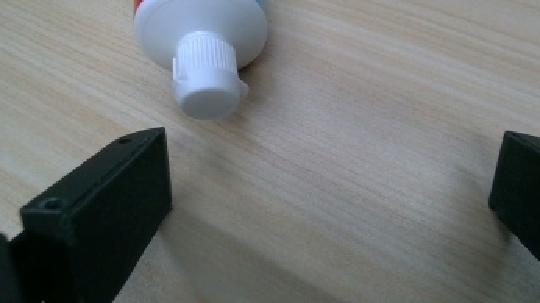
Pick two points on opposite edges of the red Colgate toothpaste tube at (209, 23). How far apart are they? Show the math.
True span ~ 3.5 cm
Edges: (135, 23), (266, 23)
Apparent span = 266 - 135 = 131 px
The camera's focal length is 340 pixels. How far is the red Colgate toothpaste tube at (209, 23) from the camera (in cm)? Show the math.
Depth = focal length * true span / apparent span = 340 * 3.5 / 131 = 9.1 cm
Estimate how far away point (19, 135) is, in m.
0.11
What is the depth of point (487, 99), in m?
0.11
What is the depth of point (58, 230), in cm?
5.0
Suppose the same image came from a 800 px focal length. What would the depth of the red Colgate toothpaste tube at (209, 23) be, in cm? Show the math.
Depth = focal length * true span / apparent span = 800 * 3.5 / 131 = 21.4 cm
